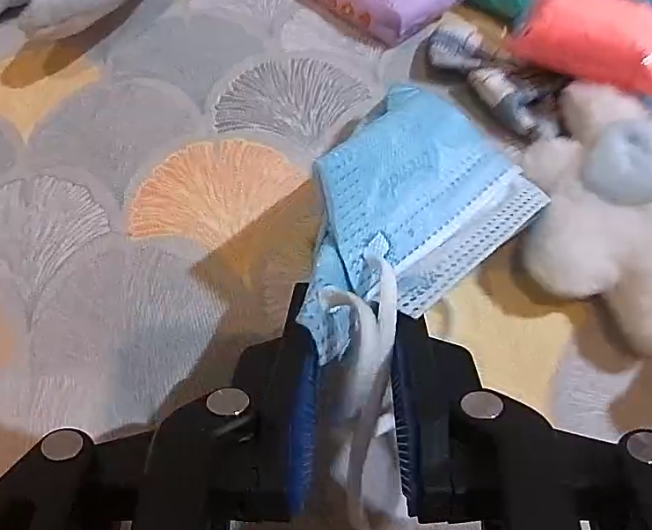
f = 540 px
- What distance separates the surface at (101, 159) from the surface at (243, 244)? Round it.
- Somewhere around 0.06 m.
- Depth of the coral packet from the viewer? Round it.
- Approximately 0.16 m.
